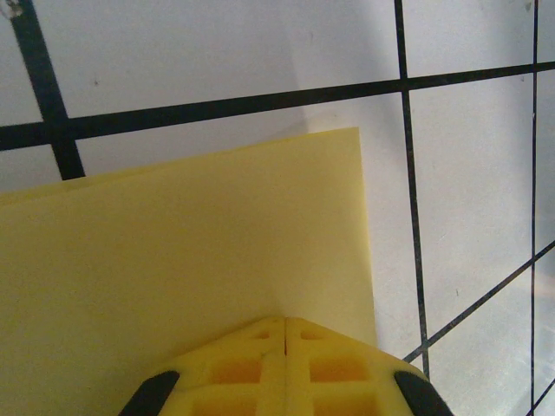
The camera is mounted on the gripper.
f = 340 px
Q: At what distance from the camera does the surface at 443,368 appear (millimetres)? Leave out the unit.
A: 147
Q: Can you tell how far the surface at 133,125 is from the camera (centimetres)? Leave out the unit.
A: 6.9
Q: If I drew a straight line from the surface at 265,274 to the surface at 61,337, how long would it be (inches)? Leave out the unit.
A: 1.8
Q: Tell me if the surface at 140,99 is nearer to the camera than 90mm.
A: Yep
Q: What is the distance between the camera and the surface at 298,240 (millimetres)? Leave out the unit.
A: 93
